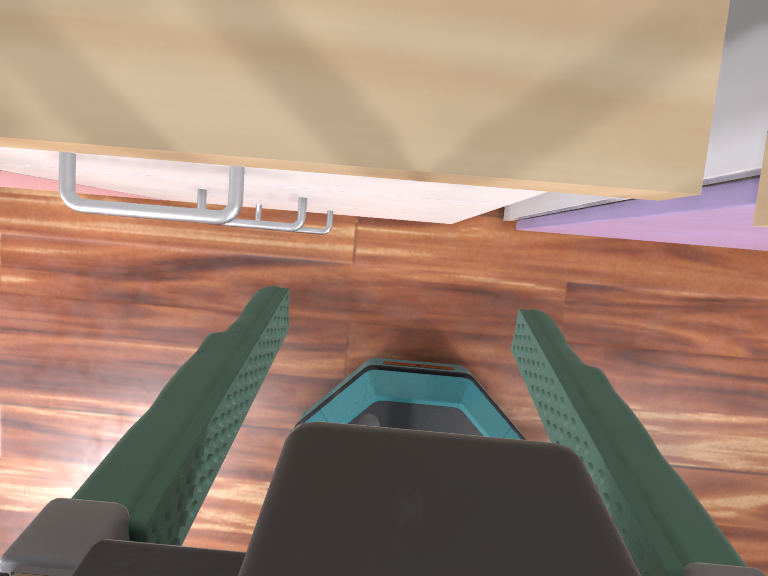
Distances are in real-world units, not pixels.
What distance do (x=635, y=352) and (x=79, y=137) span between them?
105.3 centimetres

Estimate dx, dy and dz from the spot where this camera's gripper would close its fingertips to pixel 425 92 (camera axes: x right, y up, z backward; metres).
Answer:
(0.009, 0.085, -0.007)

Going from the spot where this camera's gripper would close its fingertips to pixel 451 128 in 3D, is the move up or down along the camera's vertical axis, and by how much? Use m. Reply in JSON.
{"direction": "up", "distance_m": 0.072}

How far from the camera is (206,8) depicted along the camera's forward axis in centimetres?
17.5

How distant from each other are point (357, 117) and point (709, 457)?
1.171 meters

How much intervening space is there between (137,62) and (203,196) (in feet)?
1.281

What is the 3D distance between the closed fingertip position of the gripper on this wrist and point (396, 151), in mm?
64

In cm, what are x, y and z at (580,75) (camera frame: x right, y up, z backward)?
(7.3, 7.9, -17.3)

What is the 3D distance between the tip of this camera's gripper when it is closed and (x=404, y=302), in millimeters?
822

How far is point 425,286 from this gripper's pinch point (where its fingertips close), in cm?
82.0

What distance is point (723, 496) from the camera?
3.316 ft

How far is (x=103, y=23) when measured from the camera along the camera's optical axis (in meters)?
0.176

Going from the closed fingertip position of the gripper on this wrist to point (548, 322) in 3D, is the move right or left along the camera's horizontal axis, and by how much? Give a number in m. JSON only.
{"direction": "right", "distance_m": 0.048}

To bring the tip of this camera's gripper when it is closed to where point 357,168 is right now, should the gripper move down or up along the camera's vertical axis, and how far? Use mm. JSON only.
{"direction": "up", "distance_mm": 59}

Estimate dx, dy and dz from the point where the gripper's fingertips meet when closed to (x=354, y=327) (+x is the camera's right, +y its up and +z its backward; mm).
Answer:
(-70, -73, -829)

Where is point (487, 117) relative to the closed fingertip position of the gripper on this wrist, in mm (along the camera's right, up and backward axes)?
(33, 75, -8)

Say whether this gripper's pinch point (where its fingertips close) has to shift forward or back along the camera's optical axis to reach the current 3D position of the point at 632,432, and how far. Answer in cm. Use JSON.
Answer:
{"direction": "back", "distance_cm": 6.5}

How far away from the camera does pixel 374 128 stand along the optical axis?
177 mm

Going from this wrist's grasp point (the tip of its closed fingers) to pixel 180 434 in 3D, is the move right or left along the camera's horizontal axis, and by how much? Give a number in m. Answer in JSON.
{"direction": "left", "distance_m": 0.046}

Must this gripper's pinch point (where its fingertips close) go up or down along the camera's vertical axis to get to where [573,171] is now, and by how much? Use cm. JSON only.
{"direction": "up", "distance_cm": 5.5}
